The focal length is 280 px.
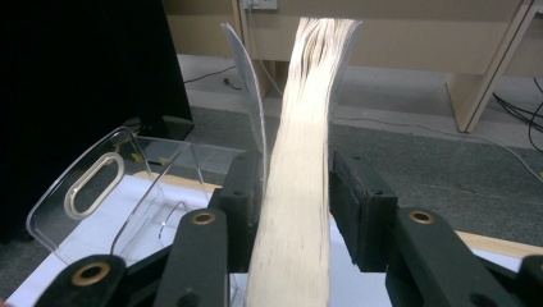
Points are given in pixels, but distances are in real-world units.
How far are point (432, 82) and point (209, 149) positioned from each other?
79.45 inches

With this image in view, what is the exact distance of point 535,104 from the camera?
1623mm

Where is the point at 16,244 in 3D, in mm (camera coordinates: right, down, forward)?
(-1036, 367, 1125)

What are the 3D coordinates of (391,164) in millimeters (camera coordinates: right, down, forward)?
(583, 46, 1340)

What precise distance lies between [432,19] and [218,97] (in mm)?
1291

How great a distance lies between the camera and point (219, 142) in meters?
1.545

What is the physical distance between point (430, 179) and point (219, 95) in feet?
4.537

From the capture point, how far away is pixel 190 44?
158.9 cm

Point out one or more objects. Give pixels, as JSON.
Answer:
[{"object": "thin magazine", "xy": [299, 154]}]

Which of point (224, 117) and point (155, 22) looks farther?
point (224, 117)

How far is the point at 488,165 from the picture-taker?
1286 mm

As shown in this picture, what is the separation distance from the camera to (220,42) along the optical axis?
1.528m

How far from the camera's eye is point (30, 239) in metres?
1.136

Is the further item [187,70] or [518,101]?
[187,70]

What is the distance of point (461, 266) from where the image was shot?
0.052 m

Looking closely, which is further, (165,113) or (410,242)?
(165,113)

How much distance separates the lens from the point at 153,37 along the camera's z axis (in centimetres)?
116.4

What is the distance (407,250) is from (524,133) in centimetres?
189.6
